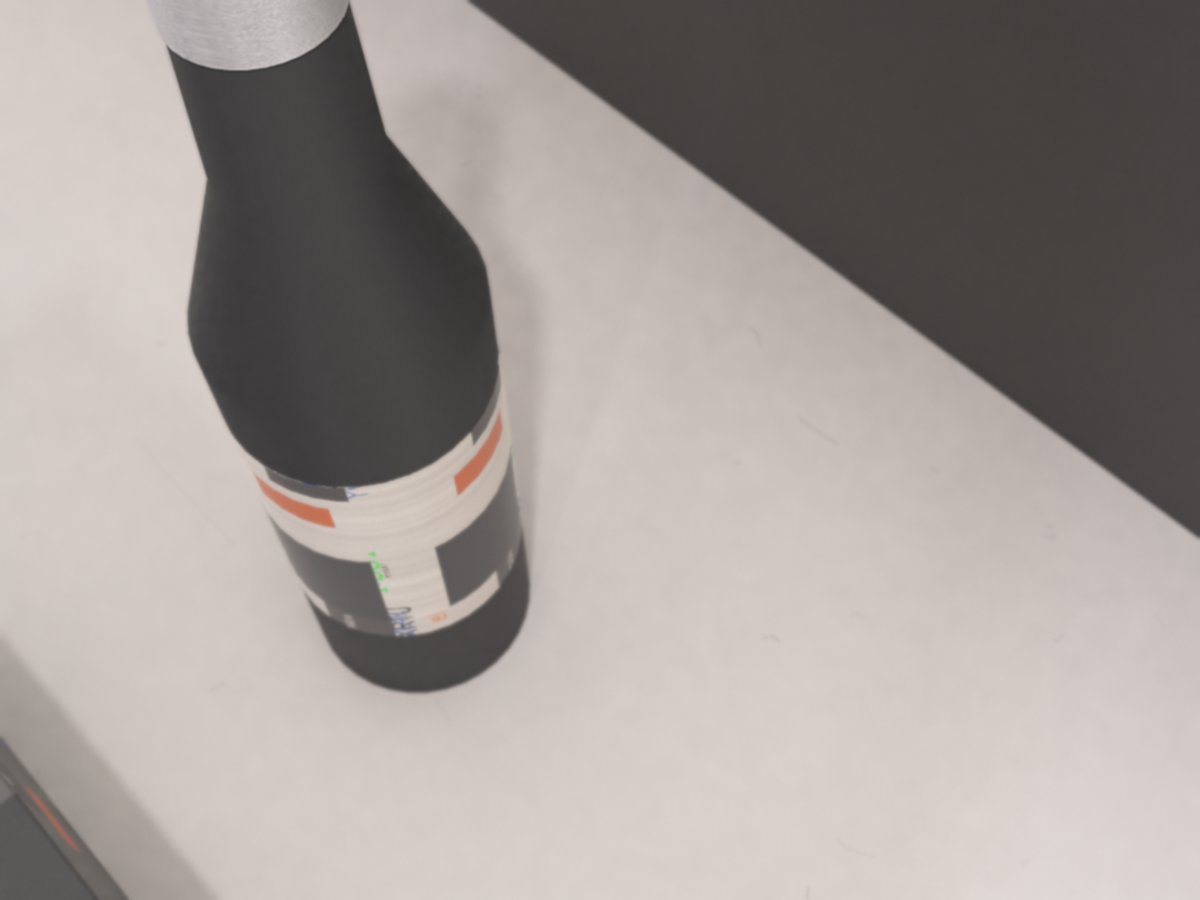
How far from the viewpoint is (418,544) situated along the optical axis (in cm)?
31.1

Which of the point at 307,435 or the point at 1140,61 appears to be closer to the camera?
the point at 307,435

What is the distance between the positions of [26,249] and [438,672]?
0.697ft

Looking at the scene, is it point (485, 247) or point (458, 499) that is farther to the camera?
point (485, 247)

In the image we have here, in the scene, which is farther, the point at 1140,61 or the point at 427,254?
the point at 1140,61

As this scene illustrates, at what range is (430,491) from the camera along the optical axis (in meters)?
0.295

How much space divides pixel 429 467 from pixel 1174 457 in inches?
8.58

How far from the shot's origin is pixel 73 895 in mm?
302

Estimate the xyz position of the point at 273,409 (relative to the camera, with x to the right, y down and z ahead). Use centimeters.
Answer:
(-6.1, -0.8, 26.4)

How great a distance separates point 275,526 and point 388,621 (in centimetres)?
3.8

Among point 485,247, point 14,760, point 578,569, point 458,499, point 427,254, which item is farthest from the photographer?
point 485,247

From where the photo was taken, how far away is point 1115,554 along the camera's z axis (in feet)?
1.317

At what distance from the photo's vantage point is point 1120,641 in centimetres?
38.8

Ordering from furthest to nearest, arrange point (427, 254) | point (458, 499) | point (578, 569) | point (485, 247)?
1. point (485, 247)
2. point (578, 569)
3. point (458, 499)
4. point (427, 254)

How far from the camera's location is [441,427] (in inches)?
11.00

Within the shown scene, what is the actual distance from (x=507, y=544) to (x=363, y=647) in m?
0.048

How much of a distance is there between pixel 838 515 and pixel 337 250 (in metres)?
0.210

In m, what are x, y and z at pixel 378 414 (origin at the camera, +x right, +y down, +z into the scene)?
(-0.042, -0.007, 0.265)

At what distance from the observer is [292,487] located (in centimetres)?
28.9

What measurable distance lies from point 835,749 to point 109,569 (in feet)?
0.688

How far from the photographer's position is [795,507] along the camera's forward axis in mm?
411

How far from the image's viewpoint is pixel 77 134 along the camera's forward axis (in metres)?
0.489

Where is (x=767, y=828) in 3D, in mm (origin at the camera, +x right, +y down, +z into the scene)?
(43, 97, 363)
